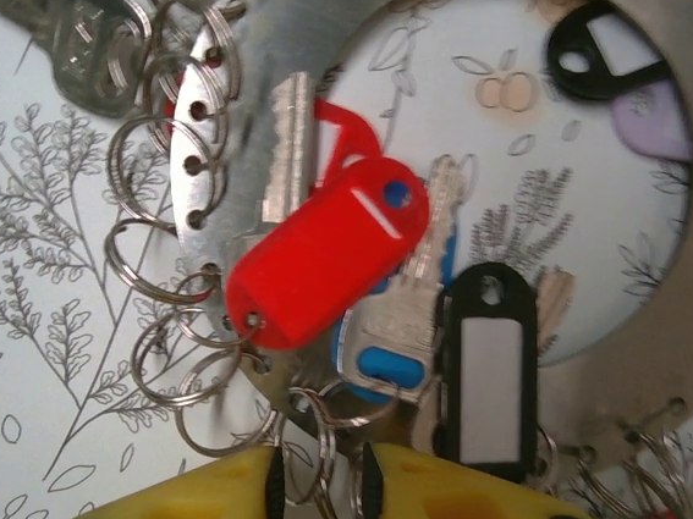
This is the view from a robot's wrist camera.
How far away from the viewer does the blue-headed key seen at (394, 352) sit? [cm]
10.0
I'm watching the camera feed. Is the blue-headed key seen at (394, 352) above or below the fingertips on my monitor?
above
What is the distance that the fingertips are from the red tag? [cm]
4.2
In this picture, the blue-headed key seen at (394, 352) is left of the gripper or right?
right
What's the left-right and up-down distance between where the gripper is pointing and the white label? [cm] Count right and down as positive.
(3.4, -1.3)
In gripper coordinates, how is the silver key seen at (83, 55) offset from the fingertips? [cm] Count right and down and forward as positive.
(-5.1, -7.4, 4.5)
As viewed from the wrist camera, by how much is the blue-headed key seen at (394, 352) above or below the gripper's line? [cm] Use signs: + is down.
-1.6
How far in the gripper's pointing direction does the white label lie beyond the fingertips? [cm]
1.3
